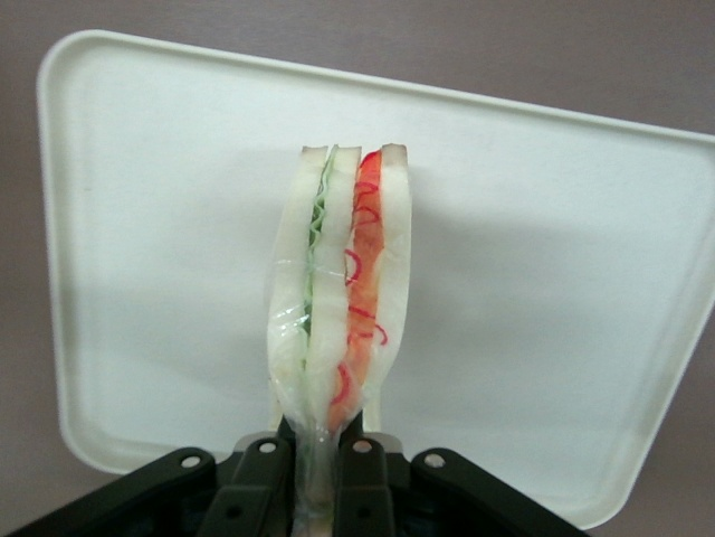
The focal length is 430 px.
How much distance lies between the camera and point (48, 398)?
28.5 cm

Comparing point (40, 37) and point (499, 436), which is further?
point (499, 436)

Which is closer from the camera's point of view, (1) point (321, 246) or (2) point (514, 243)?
(1) point (321, 246)

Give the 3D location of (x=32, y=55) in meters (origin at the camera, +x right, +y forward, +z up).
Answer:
(-0.168, 0.222, 0.112)

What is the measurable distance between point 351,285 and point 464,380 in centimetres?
16.3

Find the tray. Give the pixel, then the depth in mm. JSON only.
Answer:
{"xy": [537, 280], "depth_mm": 254}

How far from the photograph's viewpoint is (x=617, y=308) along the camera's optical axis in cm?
25.9

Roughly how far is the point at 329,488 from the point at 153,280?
0.608 feet

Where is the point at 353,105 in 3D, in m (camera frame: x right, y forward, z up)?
(-0.004, 0.226, 0.088)

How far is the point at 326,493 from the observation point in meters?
0.123

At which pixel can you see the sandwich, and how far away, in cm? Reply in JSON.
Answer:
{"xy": [340, 302], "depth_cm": 13.9}

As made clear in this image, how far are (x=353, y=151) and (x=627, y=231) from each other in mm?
173

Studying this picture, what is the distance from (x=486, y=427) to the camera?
0.940 feet

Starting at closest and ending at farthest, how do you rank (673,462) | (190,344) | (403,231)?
(403,231), (190,344), (673,462)

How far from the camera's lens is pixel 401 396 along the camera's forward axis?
28.0 cm

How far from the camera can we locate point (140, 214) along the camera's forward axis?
0.804 feet

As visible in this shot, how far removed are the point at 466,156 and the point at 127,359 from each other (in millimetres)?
240

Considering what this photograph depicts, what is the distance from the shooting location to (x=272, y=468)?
108 mm

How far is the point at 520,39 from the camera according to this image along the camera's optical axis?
21.6cm
